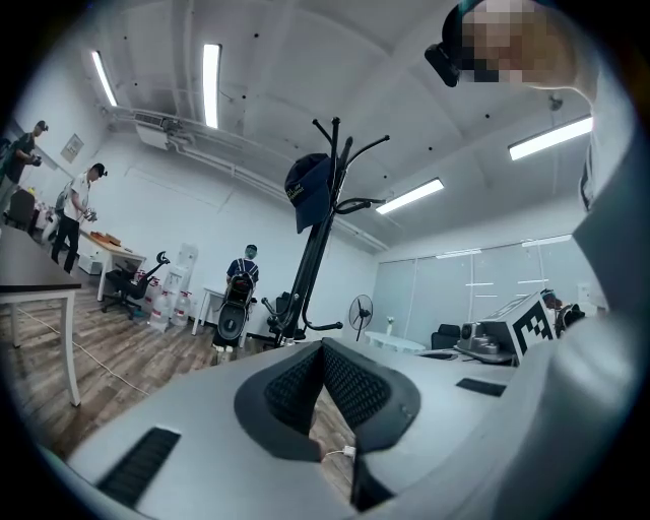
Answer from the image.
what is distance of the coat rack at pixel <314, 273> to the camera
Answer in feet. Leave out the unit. 1.4
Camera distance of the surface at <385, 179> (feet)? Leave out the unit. 9.7
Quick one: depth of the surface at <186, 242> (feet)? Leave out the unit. 7.3
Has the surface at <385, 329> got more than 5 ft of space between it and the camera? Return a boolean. True
